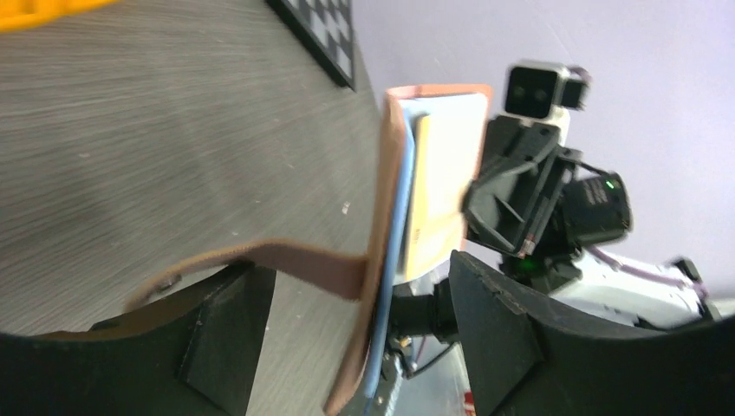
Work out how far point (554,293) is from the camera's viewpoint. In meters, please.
About 0.392 meters from the camera.
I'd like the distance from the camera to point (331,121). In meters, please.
It's roughly 0.525 meters from the lens.
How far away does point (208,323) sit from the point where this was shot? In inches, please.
Estimated at 3.4 inches.
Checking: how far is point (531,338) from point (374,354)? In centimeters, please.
My estimate is 6.7 centimeters.
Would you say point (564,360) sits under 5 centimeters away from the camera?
Nope
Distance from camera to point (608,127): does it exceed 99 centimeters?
Nope
